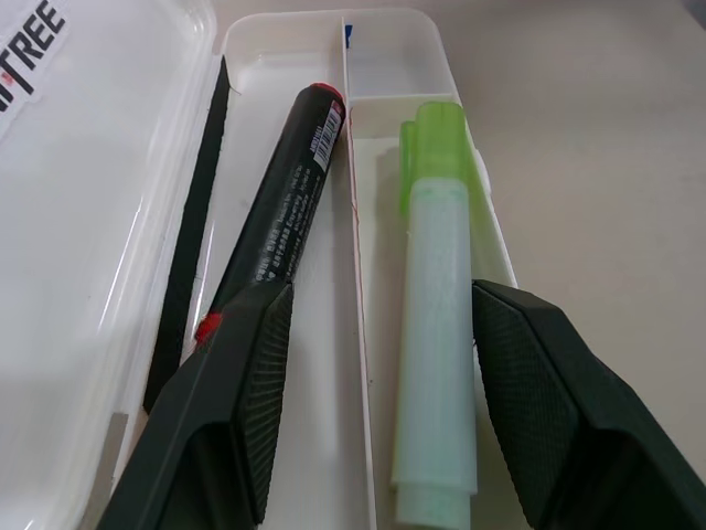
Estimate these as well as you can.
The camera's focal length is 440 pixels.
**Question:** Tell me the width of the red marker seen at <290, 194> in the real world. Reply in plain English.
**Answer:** The red marker seen at <290, 194>: about 1.7 centimetres.

